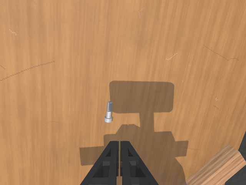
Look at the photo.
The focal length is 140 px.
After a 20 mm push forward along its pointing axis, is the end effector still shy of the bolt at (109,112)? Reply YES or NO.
YES
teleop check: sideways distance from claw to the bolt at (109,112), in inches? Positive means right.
-0.4
